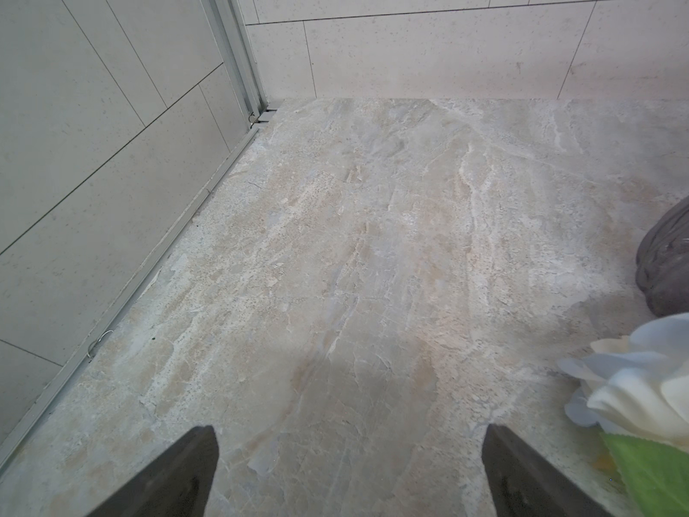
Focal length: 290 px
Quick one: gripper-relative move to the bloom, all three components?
right by 118 mm, up by 6 mm, forward by 13 mm
